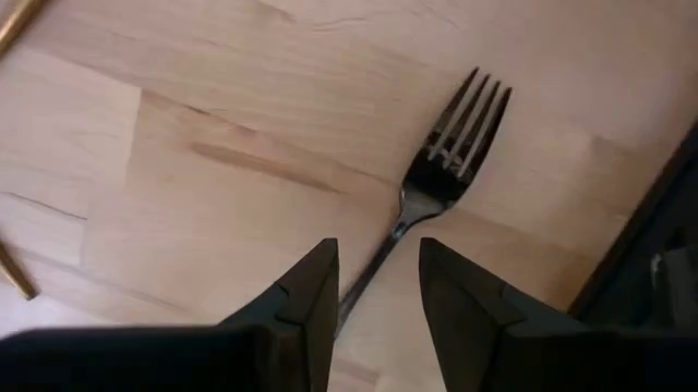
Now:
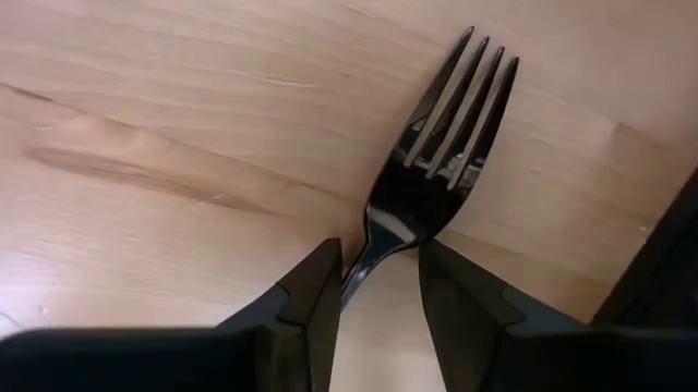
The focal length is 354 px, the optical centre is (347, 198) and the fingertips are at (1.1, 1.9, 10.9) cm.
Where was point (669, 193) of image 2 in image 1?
[640, 189]
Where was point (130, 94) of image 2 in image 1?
[256, 110]
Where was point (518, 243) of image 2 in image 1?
[517, 222]
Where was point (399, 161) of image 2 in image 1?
[426, 157]
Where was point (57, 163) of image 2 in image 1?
[206, 154]
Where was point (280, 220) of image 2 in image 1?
[343, 196]
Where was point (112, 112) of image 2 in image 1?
[243, 122]
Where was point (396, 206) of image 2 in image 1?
[422, 187]
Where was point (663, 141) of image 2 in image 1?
[633, 148]
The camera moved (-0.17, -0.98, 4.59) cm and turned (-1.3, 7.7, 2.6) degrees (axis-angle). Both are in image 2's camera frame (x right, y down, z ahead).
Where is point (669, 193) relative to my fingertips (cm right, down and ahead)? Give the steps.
In image 1: (640, 189)
Lens distortion: small
Corrected for the turn = (640, 189) rotated by (1.3, -7.7, -2.6) degrees = (567, 171)
Shift in x = 567 - 669 = -102 px
Pixels from centre = 567 - 347 = 220 px
Depth = (focal length × move right - pixels from centre × move ahead) / shift = (354 × (-0.17) - 220 × 4.59) / (-102) = (-60.18 - 1009.8) / (-102) = -1069.98 / (-102) = 10.5 cm
Right of the camera ≈ 9.7 cm
Down from the camera ≈ -0.1 cm
Offset = (right, down, depth) - fingertips = (9.7, -0.1, 10.5) - (1.1, 1.9, 10.9) = (8.6, -2.0, -0.4) cm
Between the fingers? no
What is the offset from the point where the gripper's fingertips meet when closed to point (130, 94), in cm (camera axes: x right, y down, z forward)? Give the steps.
In image 1: (256, 110)
Lens distortion: small
Corrected for the turn = (256, 110) rotated by (1.3, -7.7, -2.6) degrees = (198, 103)
Shift in x = 198 - 130 = 68 px
Pixels from centre = 198 - 347 = -149 px
Depth = (focal length × move right - pixels from centre × move ahead) / shift = (354 × (-0.17) - (-149) × 4.59) / 68 = (-60.18 - (-683.91)) / 68 = 623.73 / 68 = 9.2 cm
Right of the camera = (x - centre x) × depth / focal length = (130 - 347) × 9.2 / 354 = -5.6 cm
Down from the camera = (y - centre y) × depth / focal length = (94 - 198) × 9.2 / 354 = -2.7 cm
Offset = (right, down, depth) - fingertips = (-5.6, -2.7, 9.2) - (1.1, 1.9, 10.9) = (-6.7, -4.6, -1.7) cm
Between the fingers? no
